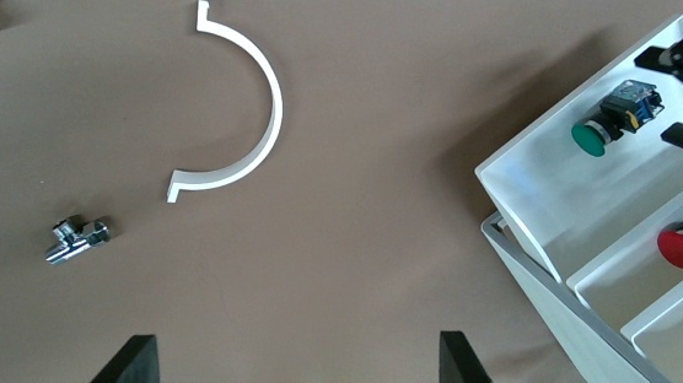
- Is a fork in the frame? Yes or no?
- no
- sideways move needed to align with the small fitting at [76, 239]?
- 240mm to the left
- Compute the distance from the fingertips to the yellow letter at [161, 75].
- There isn't a yellow letter in this view.
